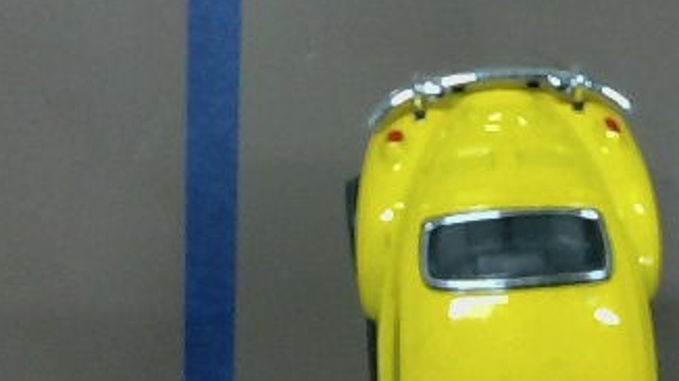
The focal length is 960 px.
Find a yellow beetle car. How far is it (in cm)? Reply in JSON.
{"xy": [509, 246], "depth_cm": 13.5}
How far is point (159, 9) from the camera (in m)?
0.182
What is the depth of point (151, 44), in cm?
18.3
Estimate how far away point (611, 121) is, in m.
0.151
